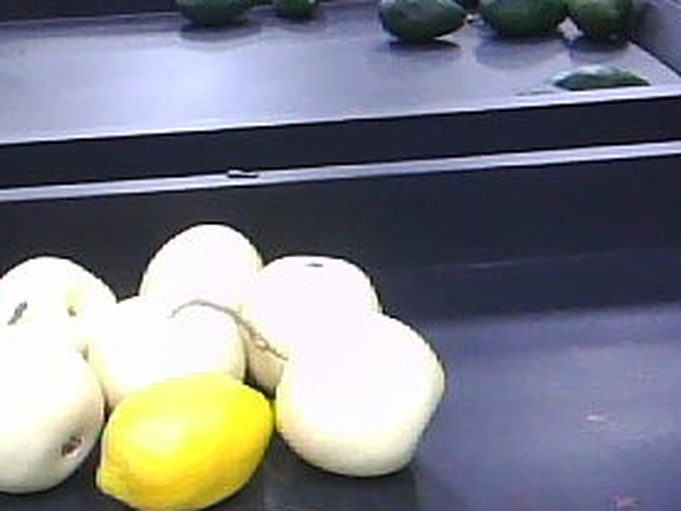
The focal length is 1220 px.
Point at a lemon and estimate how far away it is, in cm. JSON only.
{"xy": [188, 440], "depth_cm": 57.7}
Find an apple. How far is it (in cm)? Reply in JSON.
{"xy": [13, 398], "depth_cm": 59.7}
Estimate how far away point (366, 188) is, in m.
0.818
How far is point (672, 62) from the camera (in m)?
1.244
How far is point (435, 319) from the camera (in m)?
0.778
